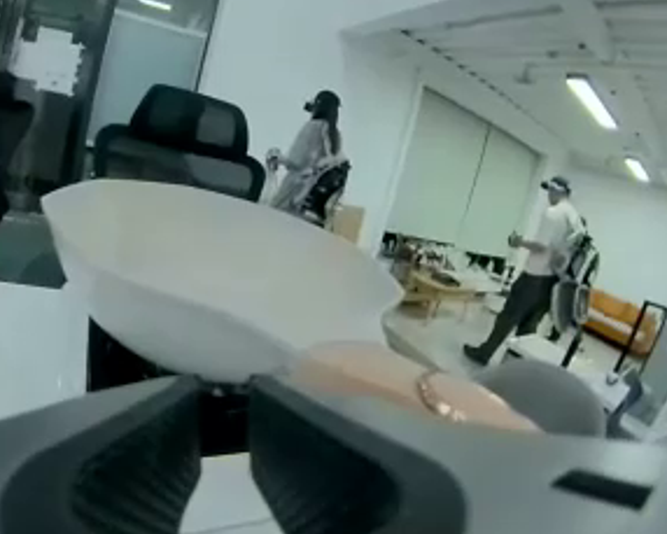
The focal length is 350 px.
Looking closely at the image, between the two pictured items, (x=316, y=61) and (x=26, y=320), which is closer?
(x=26, y=320)

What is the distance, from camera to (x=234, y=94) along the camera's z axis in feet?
8.643

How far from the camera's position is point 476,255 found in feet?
17.654

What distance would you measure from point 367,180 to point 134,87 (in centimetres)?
248.0

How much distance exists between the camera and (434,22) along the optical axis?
8.134 ft

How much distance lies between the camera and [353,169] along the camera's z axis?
3.557 meters

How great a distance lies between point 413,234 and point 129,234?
4.361 metres

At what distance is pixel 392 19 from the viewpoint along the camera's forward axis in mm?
2567

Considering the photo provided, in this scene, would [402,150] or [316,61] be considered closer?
[316,61]

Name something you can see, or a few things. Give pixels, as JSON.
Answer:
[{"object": "pan", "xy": [211, 273]}]

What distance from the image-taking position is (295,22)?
2660mm

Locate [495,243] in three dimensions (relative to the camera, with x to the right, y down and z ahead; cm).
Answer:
(253.3, -30.7, 558.7)

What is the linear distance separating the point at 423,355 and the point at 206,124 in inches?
100.82

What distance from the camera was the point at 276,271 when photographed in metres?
0.401

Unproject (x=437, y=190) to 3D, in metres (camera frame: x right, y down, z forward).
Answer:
(1.319, -0.926, 4.452)

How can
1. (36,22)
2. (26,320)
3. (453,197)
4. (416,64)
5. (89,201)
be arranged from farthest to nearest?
(453,197) > (416,64) > (36,22) > (26,320) > (89,201)

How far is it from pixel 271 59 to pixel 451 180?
2827mm

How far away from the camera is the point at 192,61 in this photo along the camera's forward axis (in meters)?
2.535
